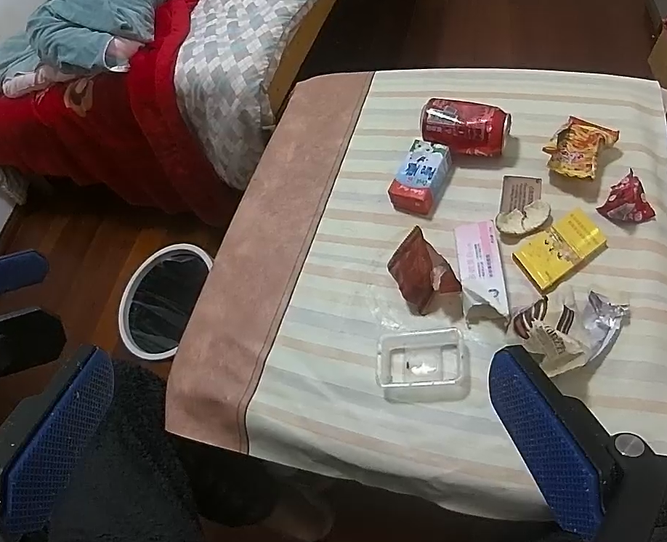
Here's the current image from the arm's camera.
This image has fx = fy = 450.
Looking at the spot at pixel (78, 48) and the spot at pixel (82, 142), the one further back is the spot at pixel (82, 142).
In camera coordinates, the spot at pixel (320, 195) has a depth of 60.7 cm.
Seen from the camera, the spot at pixel (89, 77) lies at a depth of 97.3 cm.
As the crow flies, the spot at pixel (630, 7) to the spot at pixel (513, 273) is 144.8 cm.
The depth of the spot at pixel (630, 7) is 114.4 cm.
The spot at pixel (373, 466) lies at roughly 43.2 cm from the camera.
From the lens, the spot at pixel (513, 273) is about 46.6 cm away.
In the real scene, the spot at pixel (78, 48) and the spot at pixel (82, 142) are separated by 31.3 cm, point to point.
